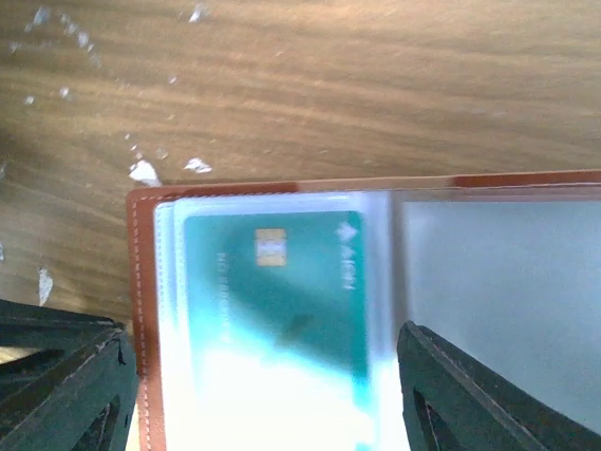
Is the teal credit card near 276,282 within a radius of 1.5 cm around the gripper fingertips?
(a) No (b) Yes

(a)

